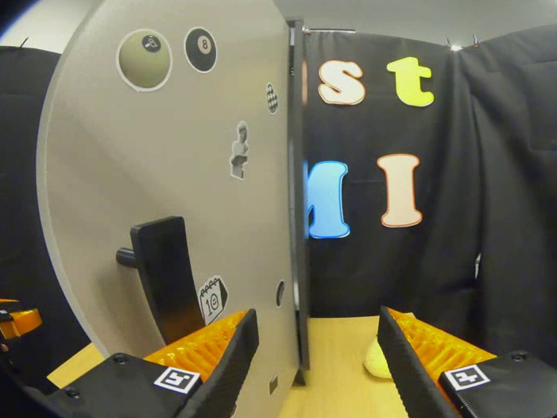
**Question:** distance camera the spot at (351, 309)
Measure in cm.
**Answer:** 95.1 cm

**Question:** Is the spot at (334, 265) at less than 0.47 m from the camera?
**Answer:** no

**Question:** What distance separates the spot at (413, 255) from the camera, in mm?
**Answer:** 906 mm

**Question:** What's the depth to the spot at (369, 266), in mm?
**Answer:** 924 mm

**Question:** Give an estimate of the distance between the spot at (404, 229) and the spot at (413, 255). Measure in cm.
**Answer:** 13.6 cm

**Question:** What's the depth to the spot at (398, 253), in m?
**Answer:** 0.910 m

